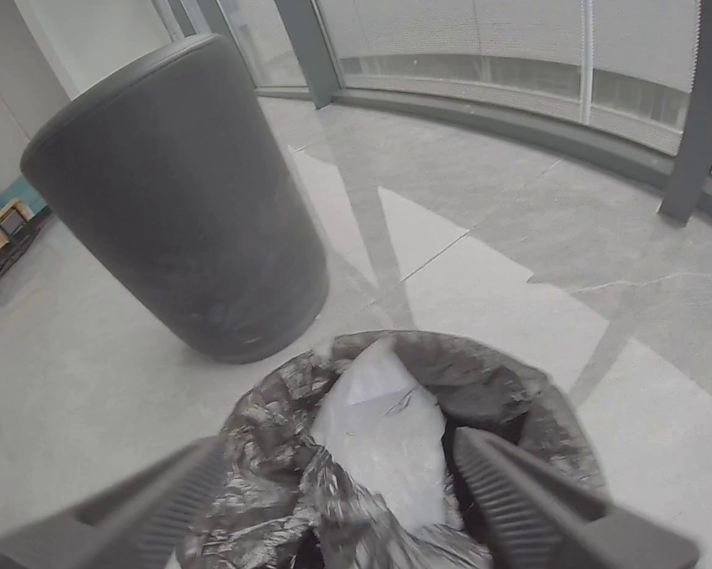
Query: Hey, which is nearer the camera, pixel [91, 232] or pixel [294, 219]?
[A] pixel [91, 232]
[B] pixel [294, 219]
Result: A
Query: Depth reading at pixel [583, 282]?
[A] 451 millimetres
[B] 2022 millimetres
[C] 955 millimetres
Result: A
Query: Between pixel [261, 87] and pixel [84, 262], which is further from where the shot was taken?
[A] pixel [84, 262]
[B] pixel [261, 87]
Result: B
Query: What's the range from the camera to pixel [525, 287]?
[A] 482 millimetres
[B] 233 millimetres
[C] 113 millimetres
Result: A
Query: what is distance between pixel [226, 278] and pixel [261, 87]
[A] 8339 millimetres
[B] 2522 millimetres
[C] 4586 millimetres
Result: B
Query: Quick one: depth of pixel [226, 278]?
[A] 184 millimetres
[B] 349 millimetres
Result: B
